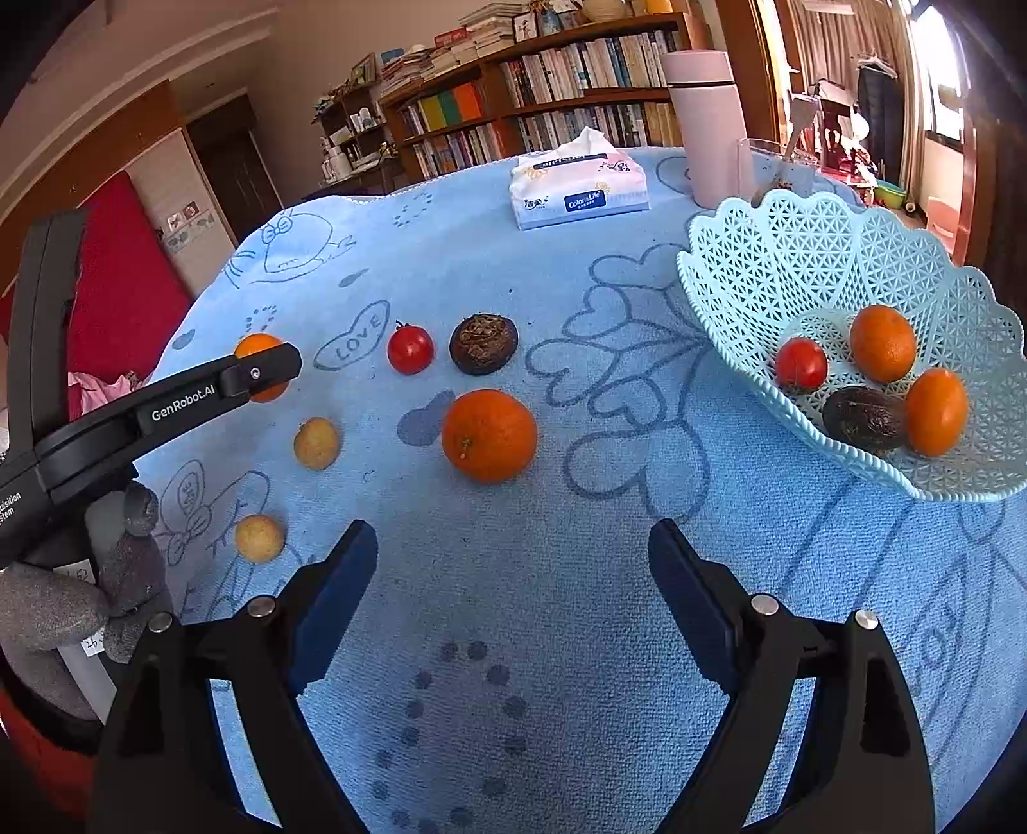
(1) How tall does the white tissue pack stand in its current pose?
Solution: It's 5.6cm tall.
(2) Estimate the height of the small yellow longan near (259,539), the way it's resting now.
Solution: It stands 2.0cm high.
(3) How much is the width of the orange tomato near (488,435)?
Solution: Close to 3.9cm.
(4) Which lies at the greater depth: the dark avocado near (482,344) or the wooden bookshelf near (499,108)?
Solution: That's the wooden bookshelf.
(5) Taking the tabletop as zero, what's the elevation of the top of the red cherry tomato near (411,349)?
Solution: Its top is 2.0cm up.
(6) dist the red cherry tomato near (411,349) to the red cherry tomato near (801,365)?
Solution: Straight line: 20.6cm.
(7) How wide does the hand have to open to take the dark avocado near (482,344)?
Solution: About 3.8cm.
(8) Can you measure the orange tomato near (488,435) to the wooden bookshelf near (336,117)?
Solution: Somewhere around 309.3cm.
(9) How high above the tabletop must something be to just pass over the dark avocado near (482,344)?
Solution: It reaches 1.9cm.
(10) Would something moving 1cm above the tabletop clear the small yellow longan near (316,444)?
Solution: no
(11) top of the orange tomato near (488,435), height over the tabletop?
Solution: Its top is 3.1cm up.
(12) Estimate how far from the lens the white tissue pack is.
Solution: 30.0cm from the camera.
